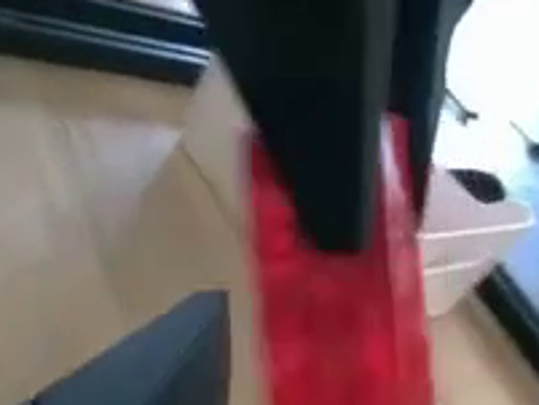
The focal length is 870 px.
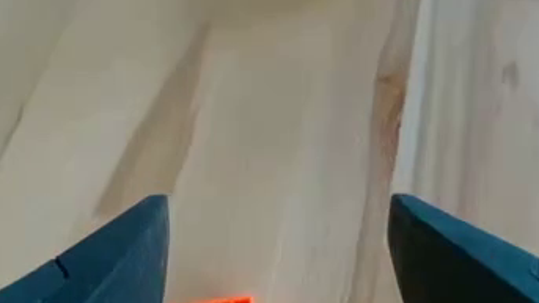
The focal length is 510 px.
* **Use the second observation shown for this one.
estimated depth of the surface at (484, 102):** 25cm
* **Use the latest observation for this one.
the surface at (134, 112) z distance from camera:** 24cm
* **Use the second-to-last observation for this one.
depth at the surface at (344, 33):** 14cm
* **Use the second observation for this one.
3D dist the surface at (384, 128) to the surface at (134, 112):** 12cm
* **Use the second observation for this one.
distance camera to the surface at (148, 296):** 9cm
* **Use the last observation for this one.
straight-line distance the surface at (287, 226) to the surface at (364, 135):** 6cm
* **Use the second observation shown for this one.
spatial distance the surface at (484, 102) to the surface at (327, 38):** 8cm
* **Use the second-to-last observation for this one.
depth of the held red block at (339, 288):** 15cm
